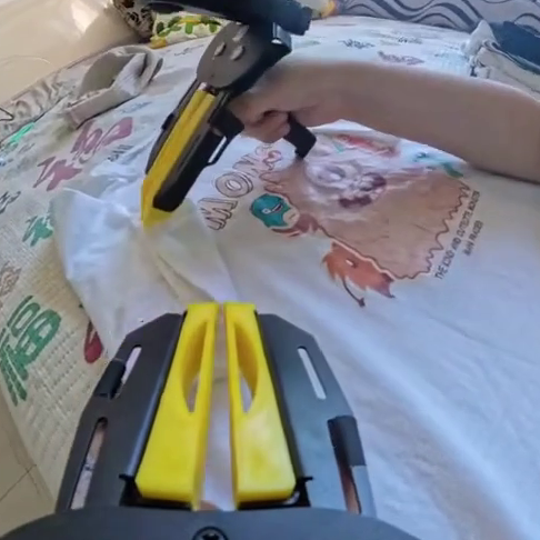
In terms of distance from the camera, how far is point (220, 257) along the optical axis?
10.97 inches

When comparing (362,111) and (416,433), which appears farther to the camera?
(362,111)

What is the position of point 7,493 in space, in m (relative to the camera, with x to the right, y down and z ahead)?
(-0.741, 0.649, 0.531)

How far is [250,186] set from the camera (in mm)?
338

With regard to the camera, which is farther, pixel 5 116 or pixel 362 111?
pixel 5 116

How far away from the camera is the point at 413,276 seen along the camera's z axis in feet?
0.794

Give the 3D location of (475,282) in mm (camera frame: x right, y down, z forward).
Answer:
(171, 7, 231)

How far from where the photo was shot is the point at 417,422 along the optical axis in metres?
0.167

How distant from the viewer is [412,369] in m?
0.192

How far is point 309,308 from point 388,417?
3.84 inches

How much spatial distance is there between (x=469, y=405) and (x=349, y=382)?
0.083 meters

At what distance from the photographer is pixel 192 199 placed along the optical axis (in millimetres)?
337

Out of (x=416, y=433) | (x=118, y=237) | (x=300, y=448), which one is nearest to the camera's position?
(x=300, y=448)

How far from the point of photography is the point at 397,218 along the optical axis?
0.932 ft

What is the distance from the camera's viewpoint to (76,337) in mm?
237

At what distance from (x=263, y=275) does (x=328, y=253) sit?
58 mm

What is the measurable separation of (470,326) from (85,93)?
1029 mm

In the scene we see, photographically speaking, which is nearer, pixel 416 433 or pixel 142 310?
pixel 416 433

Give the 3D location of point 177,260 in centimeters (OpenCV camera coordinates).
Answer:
(-8.5, -0.9, 27.8)

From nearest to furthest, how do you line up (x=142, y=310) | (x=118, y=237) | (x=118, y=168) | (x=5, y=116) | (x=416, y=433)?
1. (x=416, y=433)
2. (x=142, y=310)
3. (x=118, y=237)
4. (x=118, y=168)
5. (x=5, y=116)

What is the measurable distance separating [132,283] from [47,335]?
0.337 feet

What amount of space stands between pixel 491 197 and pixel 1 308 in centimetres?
59.0

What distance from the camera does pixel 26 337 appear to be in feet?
0.818
